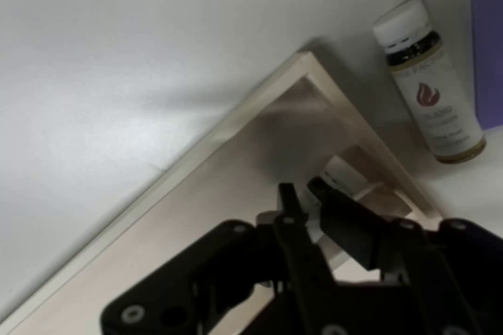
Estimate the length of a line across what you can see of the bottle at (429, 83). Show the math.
Physical span ≈ 2.5 cm
Edge pixels: (403, 96), (454, 72)
Span in pixels = √((454 - 403)² + (96 - 72)²) = 56 px
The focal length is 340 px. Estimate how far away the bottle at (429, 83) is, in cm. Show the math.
Depth = focal length · physical span / span in pixels = 340 · 2.5 / 56 = 15.2 cm
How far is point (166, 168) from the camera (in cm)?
18.3
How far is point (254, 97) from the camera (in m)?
0.162
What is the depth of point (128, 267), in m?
0.202
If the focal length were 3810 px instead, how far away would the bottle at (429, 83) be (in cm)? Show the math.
Depth = focal length · physical span / span in pixels = 3810 · 2.5 / 56 = 170.1 cm
